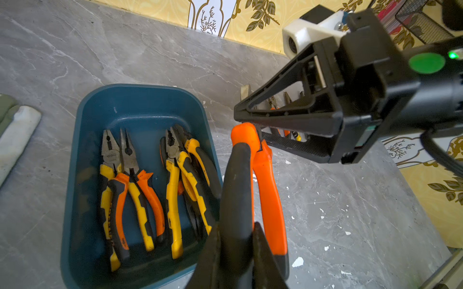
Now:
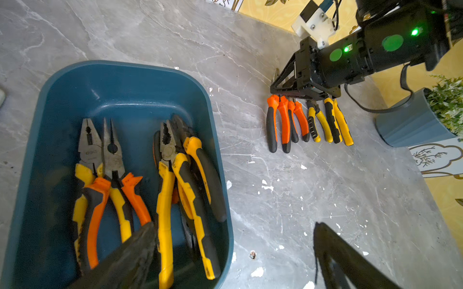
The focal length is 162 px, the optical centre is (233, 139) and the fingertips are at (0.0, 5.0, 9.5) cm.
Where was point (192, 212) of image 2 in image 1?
[195, 194]
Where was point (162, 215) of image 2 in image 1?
[171, 201]
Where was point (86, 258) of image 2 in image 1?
[115, 231]
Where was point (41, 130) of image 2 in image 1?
[80, 137]
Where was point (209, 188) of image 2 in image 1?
[207, 175]
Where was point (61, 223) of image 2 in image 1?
[92, 210]
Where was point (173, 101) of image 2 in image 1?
[174, 113]
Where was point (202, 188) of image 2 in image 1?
[202, 176]
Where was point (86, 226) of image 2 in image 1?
[113, 209]
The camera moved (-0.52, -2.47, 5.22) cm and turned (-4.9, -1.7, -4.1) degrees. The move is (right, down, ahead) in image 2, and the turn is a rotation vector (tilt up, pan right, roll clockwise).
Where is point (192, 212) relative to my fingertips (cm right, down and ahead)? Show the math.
In image 1: (195, 194)
Lens distortion: small
Corrected for the turn = (195, 194) rotated by (4.9, 1.7, 4.1) degrees = (198, 176)
Disparity in y = 176 - 212 = -36 px
Pixels from centre = 176 - 139 = 37 px
Depth = (focal length * move down - pixels from centre * move ahead) / disparity = (162 * (-2.47) - 37 * 5.22) / (-36) = (-400.14 - 193.14) / (-36) = -593.28 / (-36) = 16.5 cm
Right of the camera ≈ -4.1 cm
Down from the camera ≈ 7.0 cm
Offset = (right, down, depth) - fingertips = (-4.1, 7.0, 16.5) - (0.0, 5.0, 9.5) = (-4.1, 2.0, 7.0) cm
Between the fingers? no
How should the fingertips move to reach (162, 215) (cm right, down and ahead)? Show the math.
In image 1: (171, 201)
Lens distortion: small
Corrected for the turn = (171, 201) rotated by (4.9, 1.7, 4.1) degrees = (174, 181)
Disparity in y = 181 - 215 = -34 px
Pixels from centre = 181 - 139 = 42 px
Depth = (focal length * move down - pixels from centre * move ahead) / disparity = (162 * (-2.47) - 42 * 5.22) / (-34) = (-400.14 - 219.24) / (-34) = -619.38 / (-34) = 18.2 cm
Right of the camera ≈ -7.9 cm
Down from the camera ≈ 8.1 cm
Offset = (right, down, depth) - fingertips = (-7.9, 8.1, 18.2) - (0.0, 5.0, 9.5) = (-7.9, 3.1, 8.7) cm
Between the fingers? no
